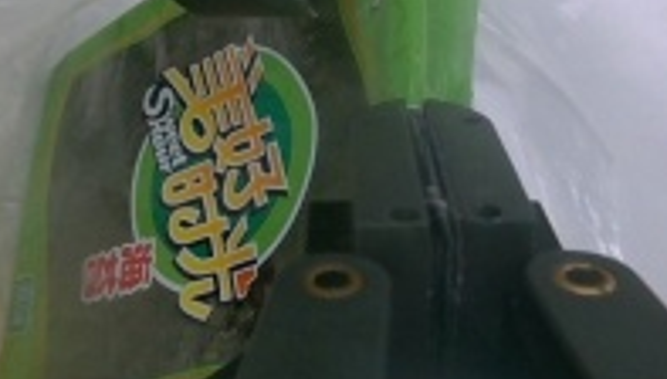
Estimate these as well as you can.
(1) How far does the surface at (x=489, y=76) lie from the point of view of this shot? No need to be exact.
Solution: 234 mm
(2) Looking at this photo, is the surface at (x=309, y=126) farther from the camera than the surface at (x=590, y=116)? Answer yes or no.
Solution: no
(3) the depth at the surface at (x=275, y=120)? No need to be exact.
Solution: 115 mm
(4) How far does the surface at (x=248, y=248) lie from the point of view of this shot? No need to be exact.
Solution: 109 mm
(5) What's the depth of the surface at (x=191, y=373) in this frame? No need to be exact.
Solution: 107 mm
